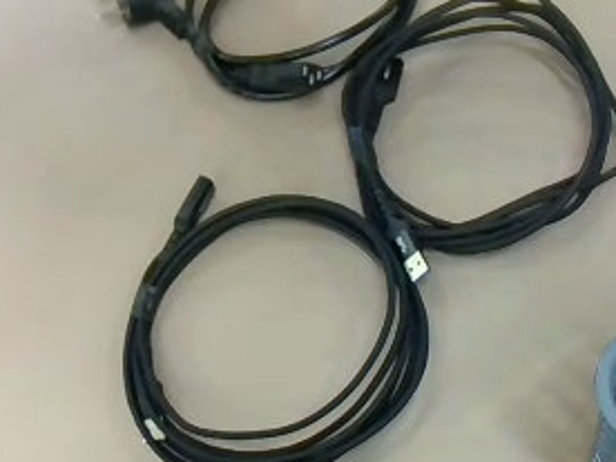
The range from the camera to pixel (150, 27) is 572 mm.
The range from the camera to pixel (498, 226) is 428 mm.
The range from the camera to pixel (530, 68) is 490 mm.
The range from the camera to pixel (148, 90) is 543 mm.
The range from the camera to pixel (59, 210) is 510 mm.
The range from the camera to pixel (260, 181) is 487 mm.
